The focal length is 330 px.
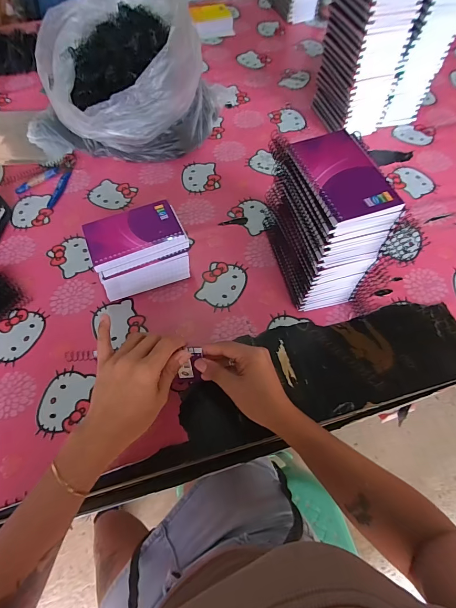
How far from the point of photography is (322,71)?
0.670 m

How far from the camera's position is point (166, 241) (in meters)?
0.467

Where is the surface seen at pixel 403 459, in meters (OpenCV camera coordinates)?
(0.662, 0.585, 1.235)

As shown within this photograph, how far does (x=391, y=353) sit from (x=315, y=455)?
0.661 feet

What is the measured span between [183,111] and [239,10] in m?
0.597

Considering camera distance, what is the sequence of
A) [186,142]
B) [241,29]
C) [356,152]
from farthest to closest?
[241,29], [186,142], [356,152]

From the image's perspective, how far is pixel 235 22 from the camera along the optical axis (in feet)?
3.126

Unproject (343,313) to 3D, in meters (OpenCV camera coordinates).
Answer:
(0.179, 0.014, 0.508)

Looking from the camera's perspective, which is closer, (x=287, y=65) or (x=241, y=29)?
(x=287, y=65)

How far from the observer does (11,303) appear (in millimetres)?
515

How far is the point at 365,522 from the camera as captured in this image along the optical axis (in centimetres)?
36.5

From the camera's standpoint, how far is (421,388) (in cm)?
45.5

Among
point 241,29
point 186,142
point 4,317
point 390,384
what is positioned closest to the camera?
point 390,384

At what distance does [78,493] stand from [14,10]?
9.110ft

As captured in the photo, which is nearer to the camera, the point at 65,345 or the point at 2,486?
the point at 2,486

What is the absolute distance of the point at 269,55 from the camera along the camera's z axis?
0.867m

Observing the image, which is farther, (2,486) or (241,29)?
(241,29)

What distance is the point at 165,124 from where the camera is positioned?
626 mm

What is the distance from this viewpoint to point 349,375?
0.456 meters

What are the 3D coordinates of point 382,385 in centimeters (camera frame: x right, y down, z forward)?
(21.4, 11.3, 45.4)

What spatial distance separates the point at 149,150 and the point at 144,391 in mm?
502

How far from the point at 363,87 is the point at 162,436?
0.688 m

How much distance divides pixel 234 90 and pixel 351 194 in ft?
1.952
